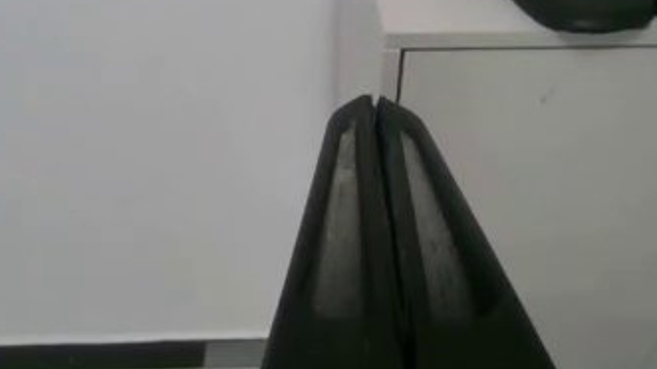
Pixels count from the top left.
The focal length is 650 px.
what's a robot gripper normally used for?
It's used to grasp, hold and move objects.
Distance, the surface at (x=36, y=286) to the spot at (x=582, y=221) in inches?
24.5 in.
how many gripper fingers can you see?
Two
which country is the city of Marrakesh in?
Morocco
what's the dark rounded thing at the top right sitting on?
It's sitting on top of the white cabinet-like unit.
